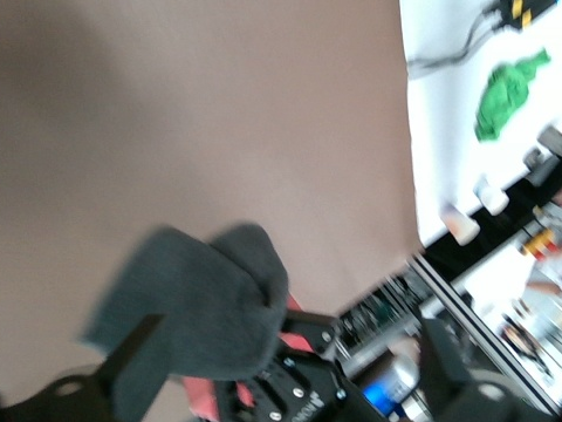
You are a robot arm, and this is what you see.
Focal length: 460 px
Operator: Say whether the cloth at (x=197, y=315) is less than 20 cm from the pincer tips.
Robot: Yes.
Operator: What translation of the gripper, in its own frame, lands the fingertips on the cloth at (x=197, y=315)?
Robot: 6.2 cm left; 2.8 cm down; 9.4 cm forward.
